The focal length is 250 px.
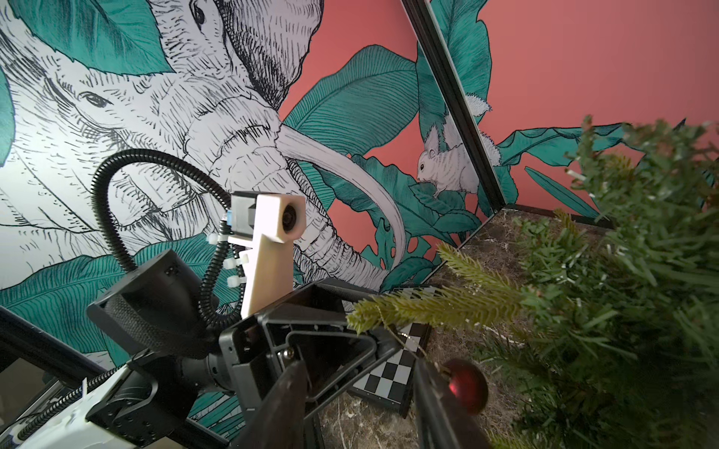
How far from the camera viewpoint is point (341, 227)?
0.638m

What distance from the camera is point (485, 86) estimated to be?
57.0 cm

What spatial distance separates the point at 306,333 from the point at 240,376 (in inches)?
1.77

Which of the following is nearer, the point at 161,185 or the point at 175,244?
the point at 161,185

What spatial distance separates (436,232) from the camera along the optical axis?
74.4 cm

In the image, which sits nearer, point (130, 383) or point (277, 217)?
point (277, 217)

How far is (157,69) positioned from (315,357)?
559 mm

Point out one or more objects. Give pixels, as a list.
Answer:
- dark-red ball [468,382]

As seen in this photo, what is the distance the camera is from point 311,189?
1.937 ft

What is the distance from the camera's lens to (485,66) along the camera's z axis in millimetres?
540

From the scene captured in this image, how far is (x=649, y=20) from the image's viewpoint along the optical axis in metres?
0.325

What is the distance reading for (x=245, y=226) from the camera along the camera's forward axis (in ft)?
0.576

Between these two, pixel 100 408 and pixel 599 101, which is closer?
pixel 100 408

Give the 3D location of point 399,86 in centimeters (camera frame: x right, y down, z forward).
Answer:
(10.4, -32.5, 60.7)

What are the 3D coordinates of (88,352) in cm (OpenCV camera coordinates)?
(-55.7, 23.7, 52.3)

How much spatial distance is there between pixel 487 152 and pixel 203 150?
68.5 cm

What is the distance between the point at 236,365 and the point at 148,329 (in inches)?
2.60

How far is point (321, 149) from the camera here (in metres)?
0.578
